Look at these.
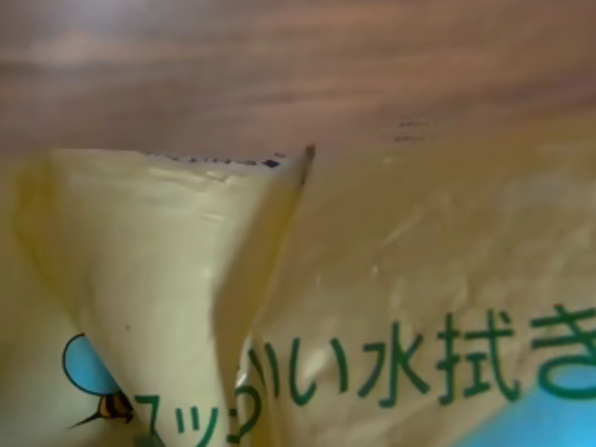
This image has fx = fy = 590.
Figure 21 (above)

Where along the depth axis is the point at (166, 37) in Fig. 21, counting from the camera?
25.9 centimeters
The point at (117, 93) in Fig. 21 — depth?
25.8 centimeters
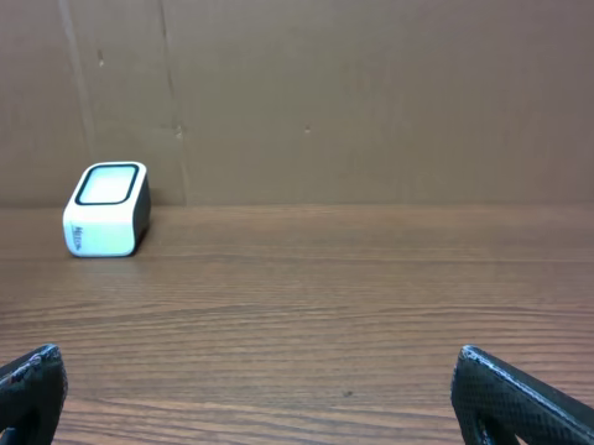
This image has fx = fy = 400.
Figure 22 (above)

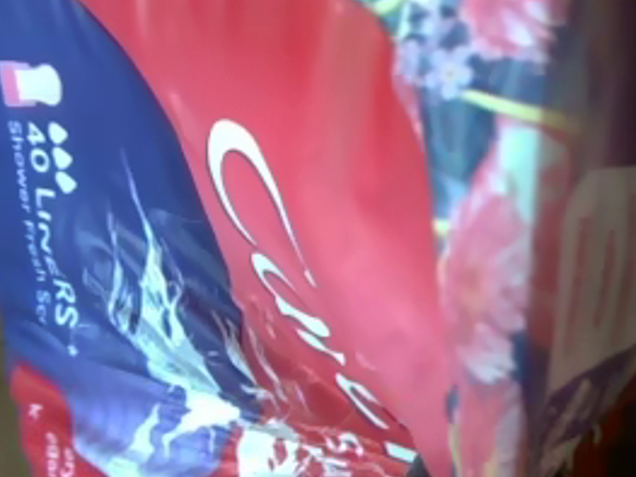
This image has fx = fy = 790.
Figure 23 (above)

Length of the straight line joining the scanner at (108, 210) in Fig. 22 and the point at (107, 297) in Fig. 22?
11.5 centimeters
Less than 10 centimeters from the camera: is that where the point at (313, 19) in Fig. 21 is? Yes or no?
no
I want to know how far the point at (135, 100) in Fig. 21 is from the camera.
26.2 centimeters
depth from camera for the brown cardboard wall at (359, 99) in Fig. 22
58.7 centimeters
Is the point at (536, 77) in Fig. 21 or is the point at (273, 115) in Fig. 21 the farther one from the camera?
the point at (536, 77) in Fig. 21
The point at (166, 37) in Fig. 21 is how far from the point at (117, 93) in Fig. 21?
3.3 centimeters
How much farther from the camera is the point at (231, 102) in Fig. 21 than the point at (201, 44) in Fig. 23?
18.1 centimeters
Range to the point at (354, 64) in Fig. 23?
7.8 centimeters
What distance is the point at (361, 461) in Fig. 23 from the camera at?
10.8 centimeters
